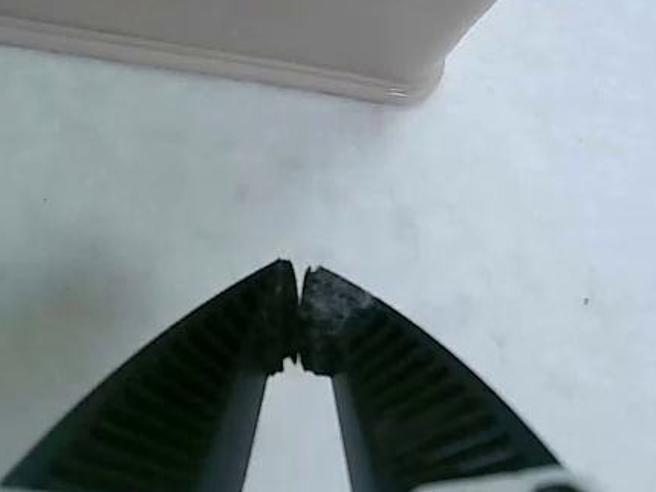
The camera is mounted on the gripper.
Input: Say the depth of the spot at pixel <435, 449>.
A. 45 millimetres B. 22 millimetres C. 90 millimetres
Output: C
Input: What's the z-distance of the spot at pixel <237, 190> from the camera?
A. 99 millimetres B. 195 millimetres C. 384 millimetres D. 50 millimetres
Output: B
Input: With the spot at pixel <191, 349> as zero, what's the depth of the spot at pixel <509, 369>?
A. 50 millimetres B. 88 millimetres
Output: B
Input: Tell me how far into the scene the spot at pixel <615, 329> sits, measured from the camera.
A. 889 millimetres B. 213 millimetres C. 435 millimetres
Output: B
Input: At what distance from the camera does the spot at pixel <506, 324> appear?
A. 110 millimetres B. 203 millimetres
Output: B
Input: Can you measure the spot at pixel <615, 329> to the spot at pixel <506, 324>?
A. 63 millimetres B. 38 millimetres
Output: B
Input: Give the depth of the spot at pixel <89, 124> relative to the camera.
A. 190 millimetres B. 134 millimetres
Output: A
